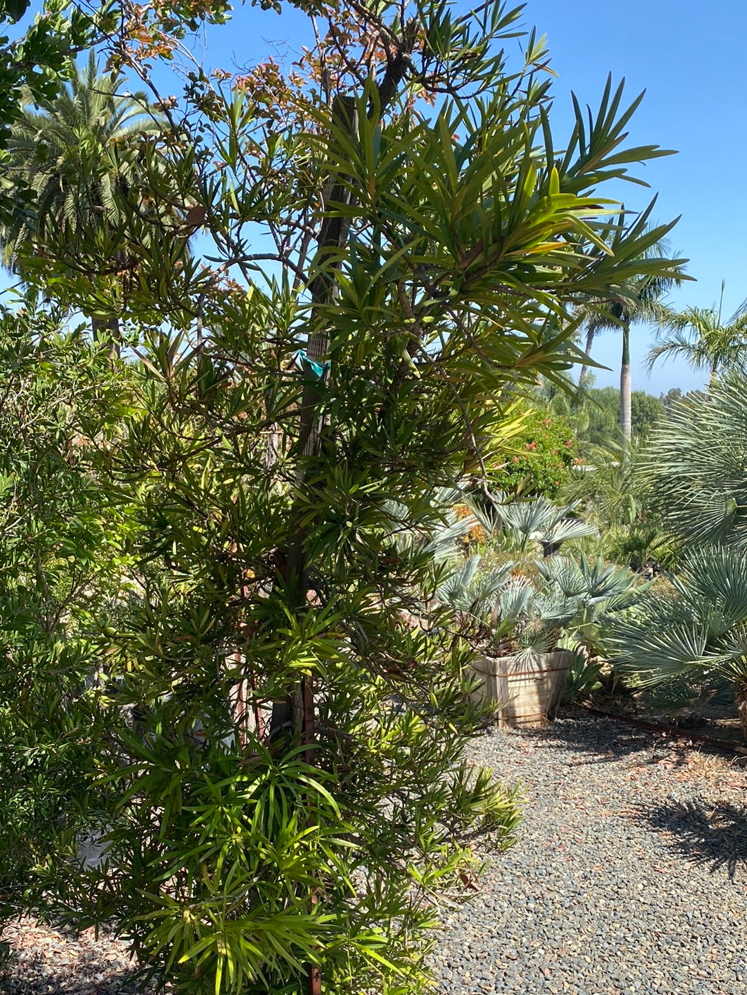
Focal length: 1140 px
### What depth does the camera see the tree trunk at [309, 425] at?
3.93 m

